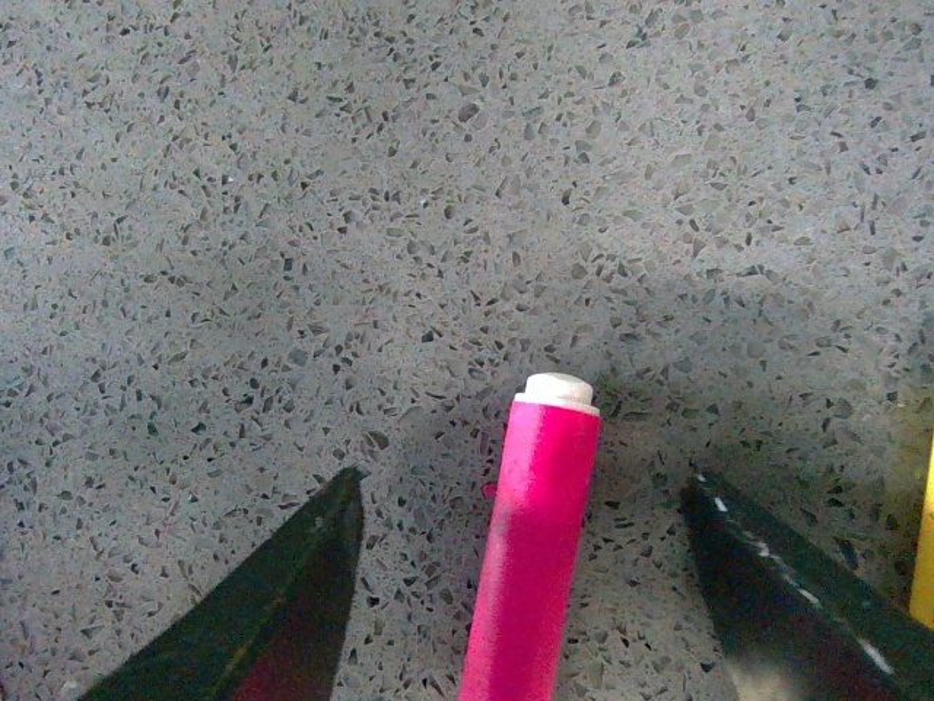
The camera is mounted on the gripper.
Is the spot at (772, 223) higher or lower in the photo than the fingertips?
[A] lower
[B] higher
B
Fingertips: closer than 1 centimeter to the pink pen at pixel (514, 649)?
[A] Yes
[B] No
B
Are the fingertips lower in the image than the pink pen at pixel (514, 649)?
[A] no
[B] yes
A
